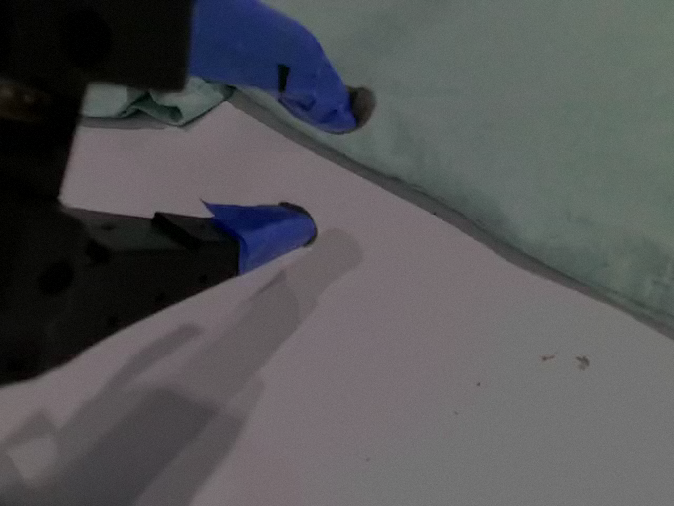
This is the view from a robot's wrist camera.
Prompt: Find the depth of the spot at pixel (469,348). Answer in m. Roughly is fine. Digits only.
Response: 0.09

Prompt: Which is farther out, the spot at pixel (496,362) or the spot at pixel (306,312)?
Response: spot at pixel (306,312)

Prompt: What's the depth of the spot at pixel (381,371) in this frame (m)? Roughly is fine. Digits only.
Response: 0.10

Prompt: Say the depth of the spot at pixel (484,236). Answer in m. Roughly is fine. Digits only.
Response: 0.11

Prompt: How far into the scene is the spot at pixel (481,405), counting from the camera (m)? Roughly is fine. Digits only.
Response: 0.09

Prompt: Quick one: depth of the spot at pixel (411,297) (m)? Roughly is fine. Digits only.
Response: 0.11

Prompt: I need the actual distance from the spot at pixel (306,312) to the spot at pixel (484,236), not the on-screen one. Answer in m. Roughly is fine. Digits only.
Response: 0.05

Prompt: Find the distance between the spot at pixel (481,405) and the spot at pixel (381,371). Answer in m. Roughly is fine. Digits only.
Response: 0.02

